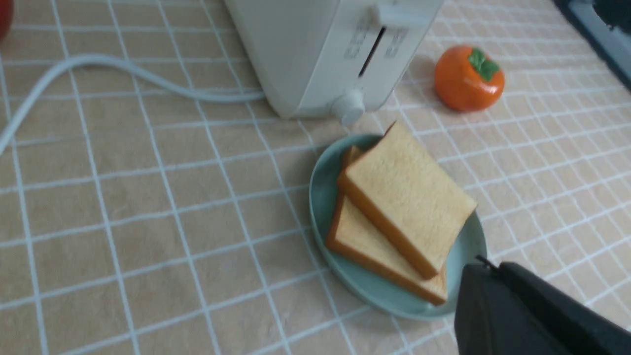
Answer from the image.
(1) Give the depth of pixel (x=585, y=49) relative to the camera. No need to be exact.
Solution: About 37 inches.
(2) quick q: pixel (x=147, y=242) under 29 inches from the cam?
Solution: yes
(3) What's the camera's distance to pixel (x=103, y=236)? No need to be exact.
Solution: About 11 inches from the camera.
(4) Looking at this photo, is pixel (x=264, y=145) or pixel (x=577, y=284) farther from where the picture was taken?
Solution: That would be pixel (x=577, y=284).
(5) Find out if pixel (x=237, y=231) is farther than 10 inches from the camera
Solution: yes
